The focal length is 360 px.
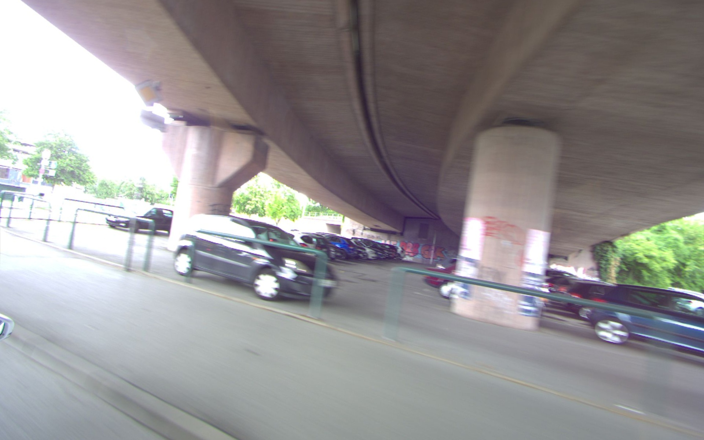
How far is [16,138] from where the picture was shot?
36749 mm

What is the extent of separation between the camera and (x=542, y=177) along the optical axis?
863cm

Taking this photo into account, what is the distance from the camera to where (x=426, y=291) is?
593 inches

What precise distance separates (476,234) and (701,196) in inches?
358

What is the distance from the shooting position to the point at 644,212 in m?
15.2

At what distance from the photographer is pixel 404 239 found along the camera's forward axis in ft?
153

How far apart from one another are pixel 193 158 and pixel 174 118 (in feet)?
6.45

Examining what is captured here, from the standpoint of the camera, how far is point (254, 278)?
681 centimetres

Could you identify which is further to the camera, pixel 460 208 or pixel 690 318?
pixel 460 208

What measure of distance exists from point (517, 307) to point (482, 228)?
1960mm

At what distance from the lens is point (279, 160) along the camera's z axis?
18.2 meters

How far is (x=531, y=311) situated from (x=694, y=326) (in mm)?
3260

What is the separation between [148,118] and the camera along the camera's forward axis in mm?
7149

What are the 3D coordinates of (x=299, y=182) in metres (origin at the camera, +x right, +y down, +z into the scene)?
(-3.56, -2.96, 23.64)

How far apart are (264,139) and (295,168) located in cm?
437

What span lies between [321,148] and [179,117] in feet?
30.6

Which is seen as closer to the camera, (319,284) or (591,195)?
(319,284)

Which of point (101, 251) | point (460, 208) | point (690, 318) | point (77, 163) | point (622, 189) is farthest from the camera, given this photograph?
point (77, 163)

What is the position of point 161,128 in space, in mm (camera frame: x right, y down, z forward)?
(-3894, -1990, 7355)

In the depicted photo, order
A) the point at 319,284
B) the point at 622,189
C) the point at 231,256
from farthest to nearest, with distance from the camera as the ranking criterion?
the point at 622,189
the point at 231,256
the point at 319,284

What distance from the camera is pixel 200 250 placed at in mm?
7682

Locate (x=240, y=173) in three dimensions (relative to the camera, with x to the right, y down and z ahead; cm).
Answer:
(-417, -199, 1338)

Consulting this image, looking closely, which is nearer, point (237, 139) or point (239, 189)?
point (237, 139)
